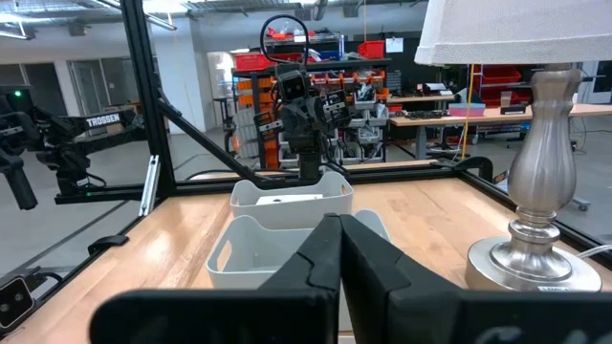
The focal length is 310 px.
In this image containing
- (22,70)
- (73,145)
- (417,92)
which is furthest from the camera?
(22,70)

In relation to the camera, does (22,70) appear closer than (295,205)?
No

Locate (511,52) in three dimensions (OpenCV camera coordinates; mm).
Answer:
(145, -87, 219)

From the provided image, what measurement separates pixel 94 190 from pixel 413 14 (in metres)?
4.54

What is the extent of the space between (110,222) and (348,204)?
2.90m

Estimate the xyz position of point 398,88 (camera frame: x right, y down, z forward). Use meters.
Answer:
(1.030, -0.981, 3.532)

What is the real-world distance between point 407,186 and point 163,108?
0.59 m

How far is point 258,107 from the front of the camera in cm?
251.0

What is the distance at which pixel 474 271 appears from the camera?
362 millimetres

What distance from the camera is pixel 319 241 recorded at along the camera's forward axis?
0.08m

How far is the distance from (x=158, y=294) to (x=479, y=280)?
0.40 meters

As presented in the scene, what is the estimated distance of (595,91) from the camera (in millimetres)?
3132

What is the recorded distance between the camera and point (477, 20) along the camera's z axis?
0.767 ft

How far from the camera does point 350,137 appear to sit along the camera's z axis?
2355 millimetres

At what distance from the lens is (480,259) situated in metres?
0.37

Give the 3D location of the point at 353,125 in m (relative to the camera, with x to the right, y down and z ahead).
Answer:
(0.326, -0.350, 2.233)

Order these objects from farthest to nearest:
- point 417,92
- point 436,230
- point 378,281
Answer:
point 417,92, point 436,230, point 378,281

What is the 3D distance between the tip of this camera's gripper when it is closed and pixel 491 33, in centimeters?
21.1

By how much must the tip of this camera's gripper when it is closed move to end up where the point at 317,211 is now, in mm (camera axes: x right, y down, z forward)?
(4, 38, 358)

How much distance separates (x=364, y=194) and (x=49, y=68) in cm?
584.1

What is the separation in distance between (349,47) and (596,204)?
2763mm

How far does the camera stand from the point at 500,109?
243.7 centimetres

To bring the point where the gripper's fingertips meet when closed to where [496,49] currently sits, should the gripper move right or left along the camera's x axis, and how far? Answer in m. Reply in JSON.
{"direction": "right", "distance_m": 0.128}

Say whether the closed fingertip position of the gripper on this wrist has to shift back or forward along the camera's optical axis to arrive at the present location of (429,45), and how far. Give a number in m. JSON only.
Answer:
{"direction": "forward", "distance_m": 0.174}

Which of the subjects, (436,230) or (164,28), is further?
(164,28)

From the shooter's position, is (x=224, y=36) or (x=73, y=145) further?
(x=224, y=36)

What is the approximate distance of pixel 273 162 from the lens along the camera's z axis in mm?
2572
